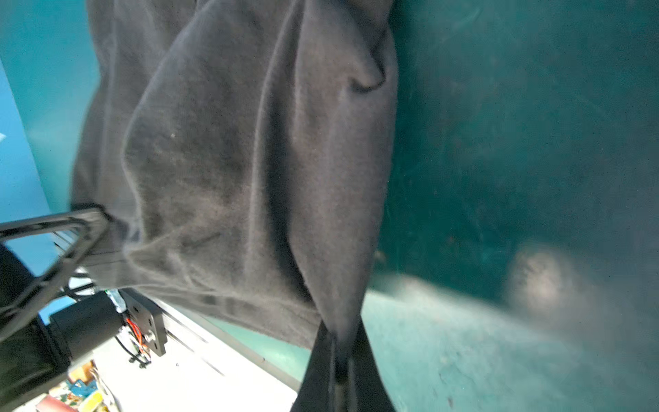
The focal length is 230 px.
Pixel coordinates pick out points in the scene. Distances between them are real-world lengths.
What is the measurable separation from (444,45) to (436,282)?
9.3 centimetres

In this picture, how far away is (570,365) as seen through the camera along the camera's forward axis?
9.0 cm

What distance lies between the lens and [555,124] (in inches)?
3.02

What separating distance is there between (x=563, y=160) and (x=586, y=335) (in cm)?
6.2

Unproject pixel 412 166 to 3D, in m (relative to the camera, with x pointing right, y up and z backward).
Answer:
(0.036, 0.013, -0.101)

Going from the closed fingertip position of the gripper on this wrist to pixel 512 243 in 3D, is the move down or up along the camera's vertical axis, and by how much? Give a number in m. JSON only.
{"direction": "up", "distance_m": 0.033}

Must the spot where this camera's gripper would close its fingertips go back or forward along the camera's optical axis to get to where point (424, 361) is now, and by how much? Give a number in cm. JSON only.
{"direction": "forward", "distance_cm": 2.7}

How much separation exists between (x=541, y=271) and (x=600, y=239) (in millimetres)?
19

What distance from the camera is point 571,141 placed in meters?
0.076

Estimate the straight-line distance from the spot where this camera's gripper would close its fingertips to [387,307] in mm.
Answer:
44

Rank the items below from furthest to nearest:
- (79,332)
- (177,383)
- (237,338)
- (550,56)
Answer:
(177,383) > (79,332) > (237,338) > (550,56)

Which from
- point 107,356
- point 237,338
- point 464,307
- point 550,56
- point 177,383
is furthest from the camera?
point 107,356

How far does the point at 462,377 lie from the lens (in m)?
0.113

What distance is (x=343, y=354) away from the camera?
0.245 feet

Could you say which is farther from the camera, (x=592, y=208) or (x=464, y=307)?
(x=464, y=307)

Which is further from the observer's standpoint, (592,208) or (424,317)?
(424,317)

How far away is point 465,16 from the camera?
0.081 m

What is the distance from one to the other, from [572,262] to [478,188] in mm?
38

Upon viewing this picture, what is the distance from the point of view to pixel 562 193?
0.080m

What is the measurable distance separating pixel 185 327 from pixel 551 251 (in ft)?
1.038

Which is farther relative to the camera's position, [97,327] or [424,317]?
[97,327]

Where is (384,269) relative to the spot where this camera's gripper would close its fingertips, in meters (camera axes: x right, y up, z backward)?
(0.030, 0.015, -0.026)

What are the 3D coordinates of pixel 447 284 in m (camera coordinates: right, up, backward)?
(0.054, -0.037, -0.106)

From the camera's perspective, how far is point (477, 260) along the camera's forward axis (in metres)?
0.098

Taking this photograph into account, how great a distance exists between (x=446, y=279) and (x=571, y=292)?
41mm

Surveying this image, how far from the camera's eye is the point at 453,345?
111mm

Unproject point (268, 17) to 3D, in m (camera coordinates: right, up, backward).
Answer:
(-0.022, 0.062, -0.084)
